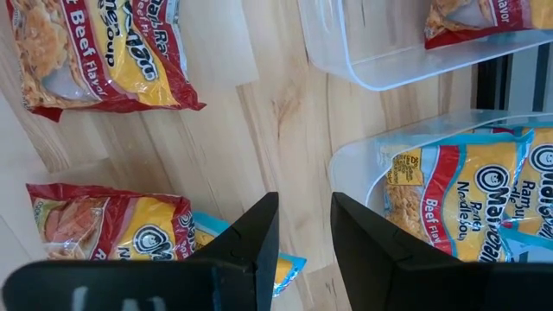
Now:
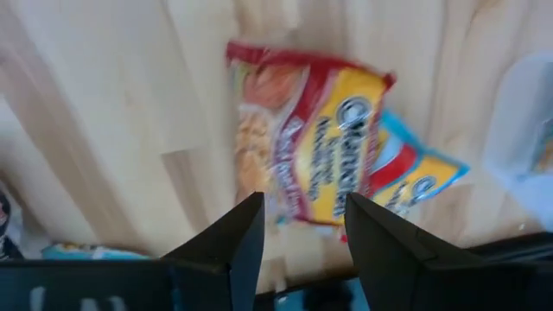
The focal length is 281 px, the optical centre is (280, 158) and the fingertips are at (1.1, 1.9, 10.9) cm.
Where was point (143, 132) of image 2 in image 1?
out of view
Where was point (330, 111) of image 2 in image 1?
[129, 240]
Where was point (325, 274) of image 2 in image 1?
out of view
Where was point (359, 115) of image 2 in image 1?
[153, 243]
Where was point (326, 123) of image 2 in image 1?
[127, 251]
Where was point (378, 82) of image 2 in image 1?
[169, 208]
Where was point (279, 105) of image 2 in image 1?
[86, 238]
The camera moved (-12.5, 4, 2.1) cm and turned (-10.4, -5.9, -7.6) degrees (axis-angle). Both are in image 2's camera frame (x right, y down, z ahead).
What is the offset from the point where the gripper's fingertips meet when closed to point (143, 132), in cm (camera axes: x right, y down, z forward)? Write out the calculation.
Match in image 1: out of view, so can't triangulate
Estimated depth ≈ 21.8 cm
Right of the camera = (x - centre x) · depth / focal length = (143 - 280) · 21.8 / 281 = -10.6 cm
Down from the camera = (y - centre y) · depth / focal length = (132 - 158) · 21.8 / 281 = -2.0 cm
Offset = (right, down, depth) - fingertips = (-10.6, -2.0, 21.8) - (1.1, 1.9, 10.9) = (-11.7, -3.9, 10.9) cm
Between the fingers? no
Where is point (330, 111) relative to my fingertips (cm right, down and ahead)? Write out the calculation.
Match in image 1: (129, 240)
Lens distortion: small
Without the rotation = (129, 240) rotated by (10.4, 5.9, 7.6) degrees = (163, 167)
Shift in x = 163 - 330 = -167 px
Pixels from centre = 163 - 280 = -117 px
Depth = (focal length · move right - pixels from centre · move ahead) / shift = (281 · (-12.5) - (-117) · 2.1) / (-167) = (-3512.5 - (-245.7)) / (-167) = -3266.8 / (-167) = 19.6 cm
Right of the camera = (x - centre x) · depth / focal length = (330 - 280) · 19.6 / 281 = 3.5 cm
Down from the camera = (y - centre y) · depth / focal length = (111 - 158) · 19.6 / 281 = -3.3 cm
Offset = (right, down, depth) - fingertips = (3.5, -3.3, 19.6) - (1.1, 1.9, 10.9) = (2.4, -5.2, 8.7) cm
Between the fingers? no
